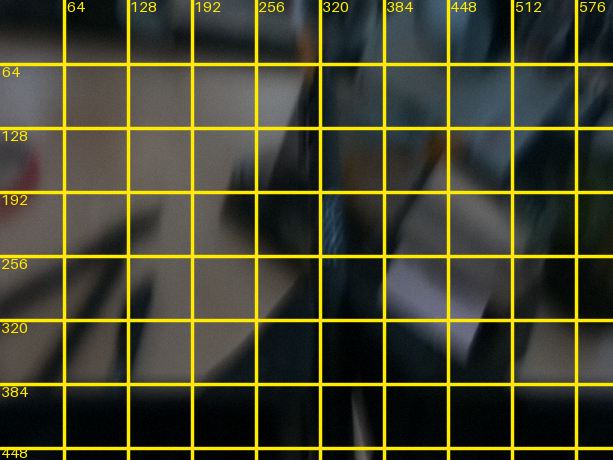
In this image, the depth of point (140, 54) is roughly 44.0 cm.
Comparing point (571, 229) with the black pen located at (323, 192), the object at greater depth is point (571, 229).
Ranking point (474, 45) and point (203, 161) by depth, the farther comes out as point (474, 45).
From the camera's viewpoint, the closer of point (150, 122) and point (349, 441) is point (349, 441).
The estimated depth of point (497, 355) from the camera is 23.3 cm.
